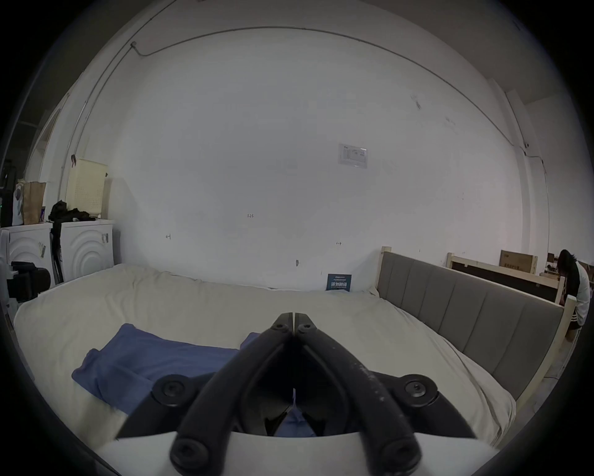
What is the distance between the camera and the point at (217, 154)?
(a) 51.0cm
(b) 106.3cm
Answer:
(b) 106.3cm
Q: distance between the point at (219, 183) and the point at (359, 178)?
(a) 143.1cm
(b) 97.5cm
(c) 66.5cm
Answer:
(b) 97.5cm
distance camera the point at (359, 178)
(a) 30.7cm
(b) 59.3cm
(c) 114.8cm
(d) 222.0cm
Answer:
(c) 114.8cm
